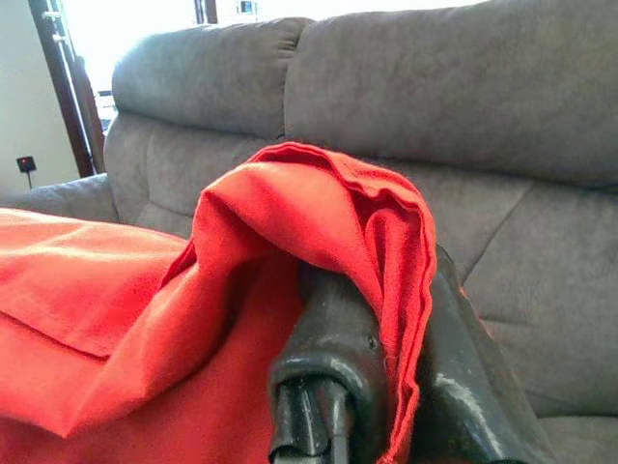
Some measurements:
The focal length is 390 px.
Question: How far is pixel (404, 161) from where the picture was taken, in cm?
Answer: Around 54.9 cm

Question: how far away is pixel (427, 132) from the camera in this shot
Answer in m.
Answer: Around 0.503 m

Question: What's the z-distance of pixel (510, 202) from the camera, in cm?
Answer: Around 46.1 cm

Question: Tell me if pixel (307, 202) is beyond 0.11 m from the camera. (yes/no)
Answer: No

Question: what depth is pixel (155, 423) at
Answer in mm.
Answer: Around 90 mm

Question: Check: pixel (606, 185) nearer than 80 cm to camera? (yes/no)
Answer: Yes

